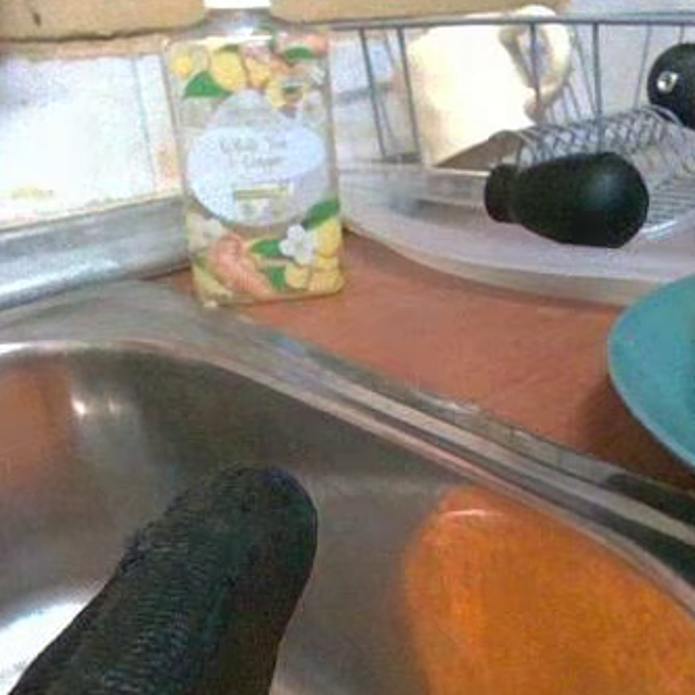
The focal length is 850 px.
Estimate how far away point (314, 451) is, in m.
0.315
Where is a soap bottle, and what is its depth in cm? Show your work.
Position in the image: (245, 74)
Endpoints: (176, 127), (328, 115)
Size in the image = sqrt((328 - 176)^2 + (127 - 115)^2) = 152 px
Actual size ≈ 6.8 cm
Distance from the camera = focal length * actual size / size in the image = 850 * 6.8 / 152 = 38.0 cm
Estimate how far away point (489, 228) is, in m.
0.430
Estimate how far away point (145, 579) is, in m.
0.073
